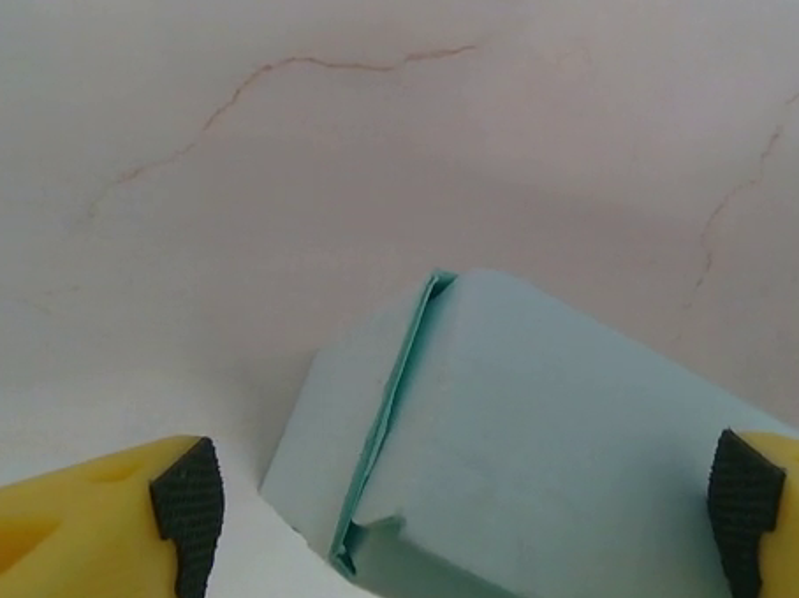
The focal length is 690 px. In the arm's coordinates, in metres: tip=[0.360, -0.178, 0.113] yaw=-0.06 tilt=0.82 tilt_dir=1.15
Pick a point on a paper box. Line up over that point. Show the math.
Paper box: pixel (491, 459)
Spot straight below the gripper: (455, 469)
Error right in the image ≈ 0.007 m
Error up in the image ≈ 0.001 m
Image right, in the arm's axes = (cos(yaw), sin(yaw)) = (cos(-0.06), sin(-0.06)) = (0.998, -0.060)
Image up, in the arm's axes = (-sin(yaw), cos(yaw)) = (0.060, 0.998)
Move = error right × image right + error up × image up = 0.007 × (0.998, -0.060) + 0.001 × (0.060, 0.998) = (0.007, 0.001) m
Target = tip + move = (0.360, -0.178) + (0.007, 0.001) = (0.367, -0.177) m
Distance to move = √(0.007² + 0.001²) = 0.007 m
Lined up before the move (within 0.02 m)? 0.007 < 0.02, so yes
